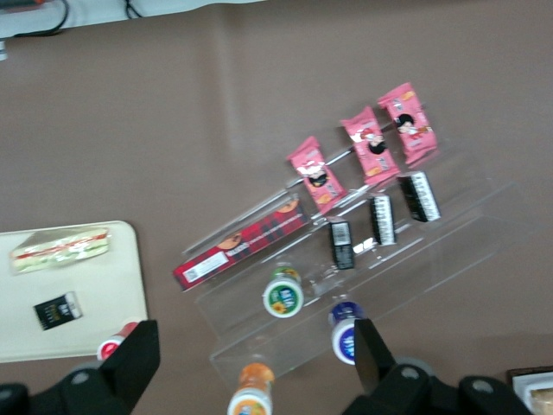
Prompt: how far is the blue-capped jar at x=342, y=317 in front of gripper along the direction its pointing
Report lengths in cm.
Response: About 27.5 cm

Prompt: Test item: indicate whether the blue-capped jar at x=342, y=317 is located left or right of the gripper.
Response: Right

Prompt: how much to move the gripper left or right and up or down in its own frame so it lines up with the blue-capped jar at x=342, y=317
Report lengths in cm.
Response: 9.1 cm right / 12.9 cm down

